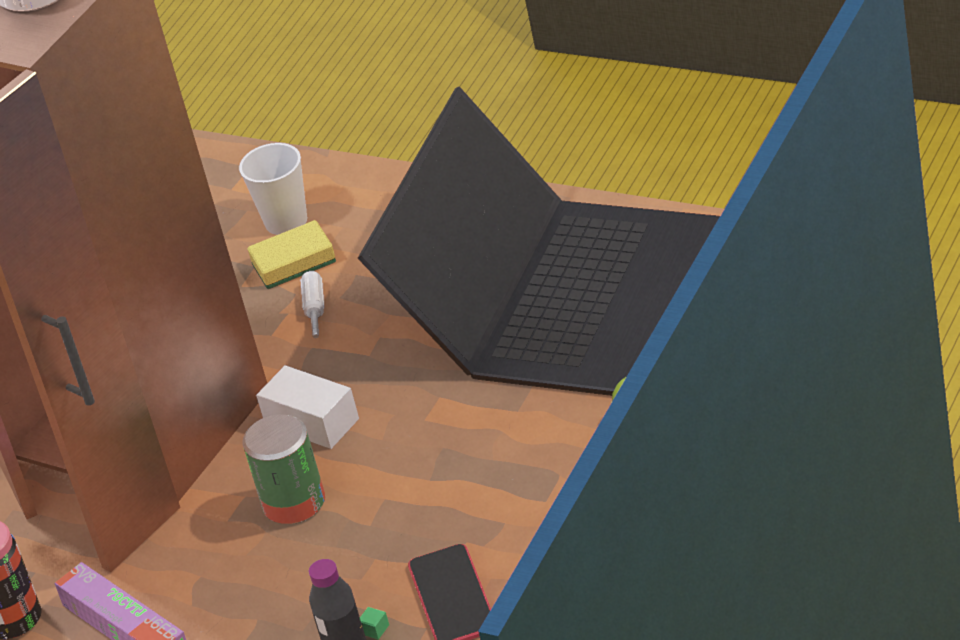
From where the picture was taken, the cube at 374,622 is about 3.41 m away.
From the lens, the cup at 276,186 is about 3.93 m away.
The screwdriver at 312,299 is at a depth of 3.84 m.
The actual distance between the cup at 276,186 and the cube at 374,622 is close to 0.73 m.
The image puts the sponge at 291,254 at a depth of 3.91 m.
